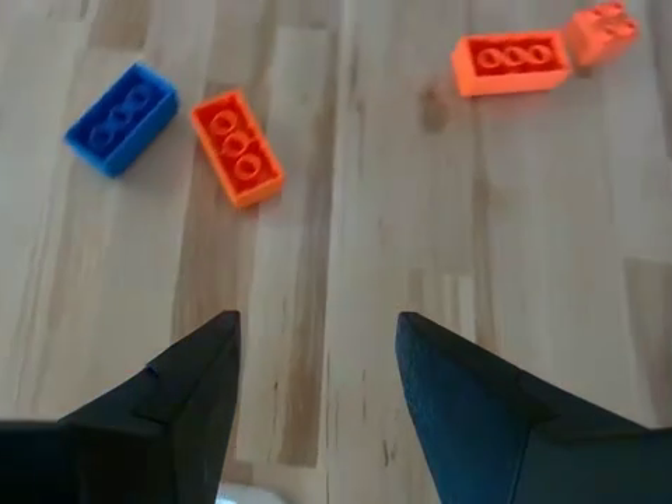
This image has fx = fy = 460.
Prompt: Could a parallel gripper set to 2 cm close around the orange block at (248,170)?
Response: No.

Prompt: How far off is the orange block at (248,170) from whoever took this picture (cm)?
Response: It's 26.8 cm away.

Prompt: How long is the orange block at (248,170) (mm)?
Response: 68 mm or so.

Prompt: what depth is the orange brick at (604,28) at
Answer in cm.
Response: It's roughly 29.6 cm from the lens.

